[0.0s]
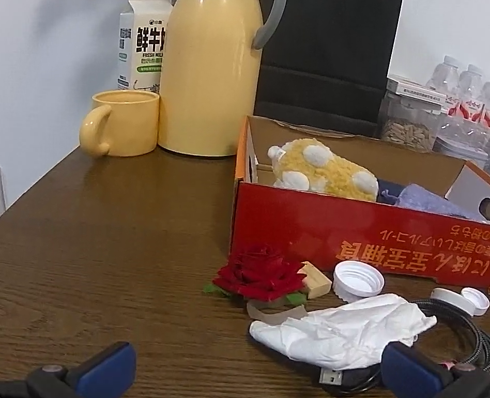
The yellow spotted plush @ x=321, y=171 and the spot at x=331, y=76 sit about 35.4 cm from each other.
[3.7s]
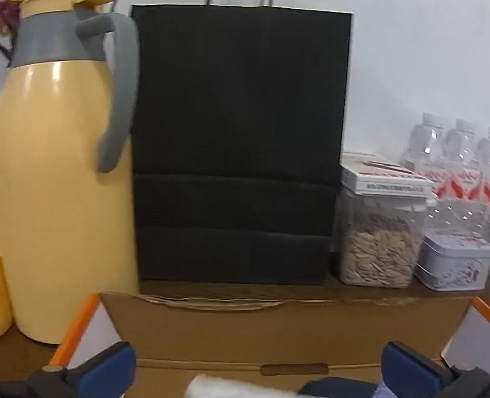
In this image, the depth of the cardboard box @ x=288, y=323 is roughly 29.2 cm.
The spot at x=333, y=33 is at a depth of 39.2 cm.
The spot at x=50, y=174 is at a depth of 27.9 cm.
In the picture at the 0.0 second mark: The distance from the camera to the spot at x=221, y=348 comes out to 22.7 cm.
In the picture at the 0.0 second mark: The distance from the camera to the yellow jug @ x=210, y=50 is 47.4 cm.
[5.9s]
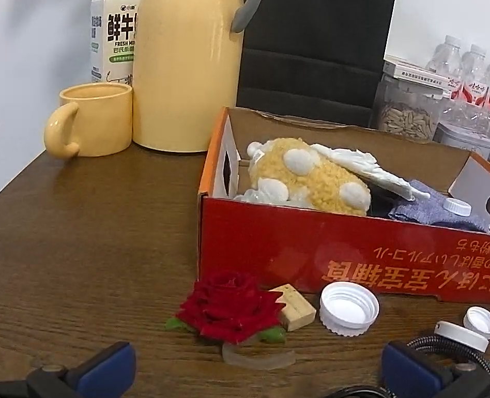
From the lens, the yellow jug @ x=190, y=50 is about 42.6 cm away.
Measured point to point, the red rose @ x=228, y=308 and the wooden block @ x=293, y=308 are 5.1 cm apart.
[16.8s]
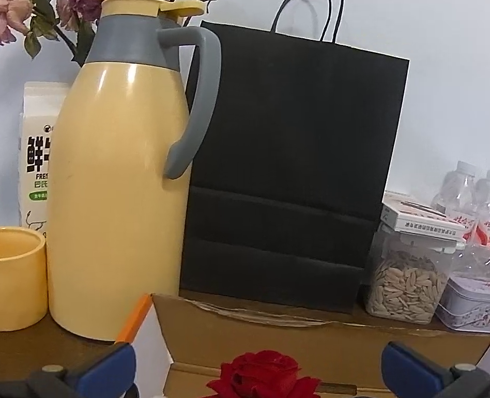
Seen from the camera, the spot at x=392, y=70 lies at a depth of 41.2 cm.
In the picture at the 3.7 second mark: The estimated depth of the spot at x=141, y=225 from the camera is 44.6 cm.
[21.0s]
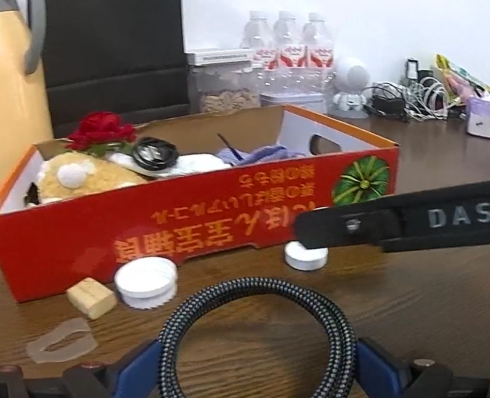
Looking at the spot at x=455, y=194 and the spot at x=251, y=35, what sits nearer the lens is the spot at x=455, y=194.
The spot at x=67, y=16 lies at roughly 51.9 cm from the camera.
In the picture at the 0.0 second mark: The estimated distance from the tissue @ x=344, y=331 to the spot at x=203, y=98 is 37.5 cm.
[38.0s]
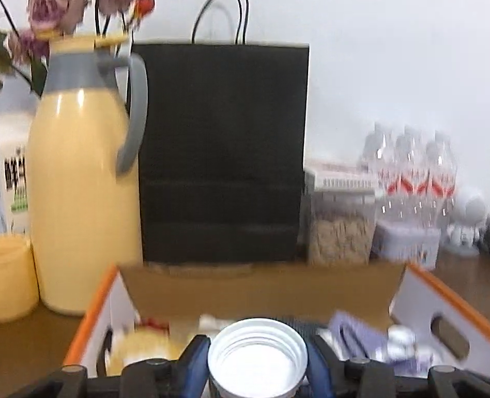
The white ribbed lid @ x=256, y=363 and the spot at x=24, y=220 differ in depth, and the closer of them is the white ribbed lid @ x=256, y=363.
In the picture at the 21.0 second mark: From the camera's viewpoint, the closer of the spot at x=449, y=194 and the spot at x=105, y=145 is the spot at x=449, y=194.
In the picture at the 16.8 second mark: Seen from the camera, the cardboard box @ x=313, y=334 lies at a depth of 29.9 cm.
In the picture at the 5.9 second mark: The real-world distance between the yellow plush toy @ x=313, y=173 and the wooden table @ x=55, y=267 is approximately 21.1 cm.
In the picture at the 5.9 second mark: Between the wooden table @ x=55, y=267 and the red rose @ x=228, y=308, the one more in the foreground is the red rose.
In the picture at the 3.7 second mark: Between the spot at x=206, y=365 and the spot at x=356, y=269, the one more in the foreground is the spot at x=206, y=365.
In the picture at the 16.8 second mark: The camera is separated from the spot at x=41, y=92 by 39.0 cm.
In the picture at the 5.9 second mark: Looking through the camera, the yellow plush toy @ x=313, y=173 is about 29.0 cm away.
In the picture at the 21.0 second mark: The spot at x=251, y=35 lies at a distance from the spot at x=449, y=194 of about 69.2 cm.
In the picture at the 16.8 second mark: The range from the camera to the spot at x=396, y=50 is 52.1 cm.
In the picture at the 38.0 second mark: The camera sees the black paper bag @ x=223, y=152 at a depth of 54.0 cm.
